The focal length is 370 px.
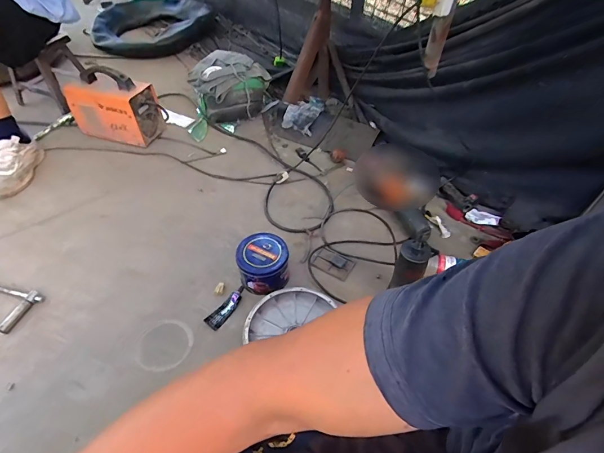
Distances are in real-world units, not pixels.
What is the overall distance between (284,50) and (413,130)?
0.646 meters

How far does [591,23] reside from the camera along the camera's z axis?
2.054 ft

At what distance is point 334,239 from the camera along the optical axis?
988 mm

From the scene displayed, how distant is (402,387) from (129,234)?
948 mm

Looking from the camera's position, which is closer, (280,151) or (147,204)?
(147,204)

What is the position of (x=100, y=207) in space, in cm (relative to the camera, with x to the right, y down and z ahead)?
(-58.8, -5.7, 109.0)

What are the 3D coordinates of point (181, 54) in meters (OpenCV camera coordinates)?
(-0.519, -0.743, 1.610)

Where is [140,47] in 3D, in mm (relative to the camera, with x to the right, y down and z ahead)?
(-688, -765, 1590)

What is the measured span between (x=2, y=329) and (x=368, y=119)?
1095mm

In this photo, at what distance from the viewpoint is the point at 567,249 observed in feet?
0.625

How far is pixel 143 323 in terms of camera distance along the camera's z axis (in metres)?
0.845

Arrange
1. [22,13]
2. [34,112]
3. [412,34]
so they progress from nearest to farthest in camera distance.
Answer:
[412,34]
[22,13]
[34,112]

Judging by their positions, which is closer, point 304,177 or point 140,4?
point 304,177

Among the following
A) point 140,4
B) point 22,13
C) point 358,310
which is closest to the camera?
point 358,310

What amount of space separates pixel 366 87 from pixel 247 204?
50.5 centimetres

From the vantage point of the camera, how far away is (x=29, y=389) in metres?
0.745

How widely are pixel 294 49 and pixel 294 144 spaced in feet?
1.398

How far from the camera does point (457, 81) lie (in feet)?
2.847

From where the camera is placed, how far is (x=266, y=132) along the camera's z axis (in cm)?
126.5

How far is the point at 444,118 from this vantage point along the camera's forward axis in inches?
38.75

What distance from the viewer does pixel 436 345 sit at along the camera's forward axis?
225 mm

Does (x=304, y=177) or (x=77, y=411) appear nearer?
(x=77, y=411)

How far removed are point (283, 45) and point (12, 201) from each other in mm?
1023
